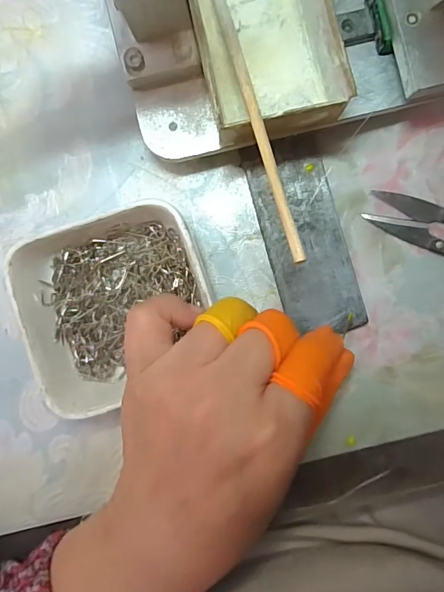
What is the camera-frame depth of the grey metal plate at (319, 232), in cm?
21.0
